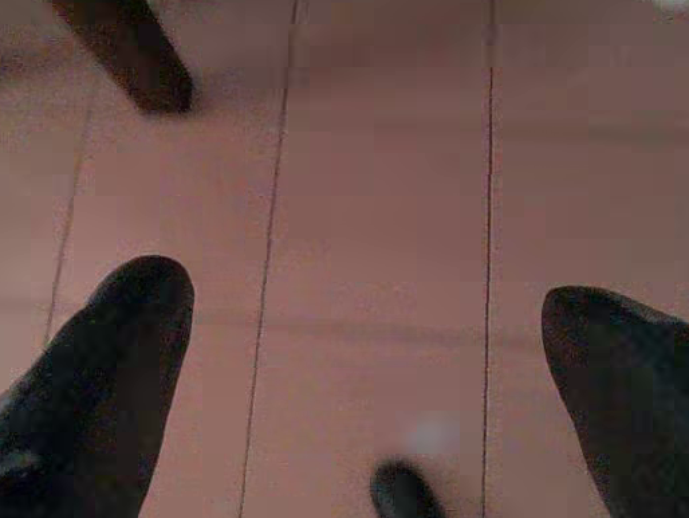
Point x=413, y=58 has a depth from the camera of 80.8 cm.
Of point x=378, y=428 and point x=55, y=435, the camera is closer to point x=55, y=435.
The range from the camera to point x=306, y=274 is 72.6 cm.
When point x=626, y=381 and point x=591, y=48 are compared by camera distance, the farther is point x=591, y=48.
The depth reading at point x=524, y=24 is 81.8 cm.
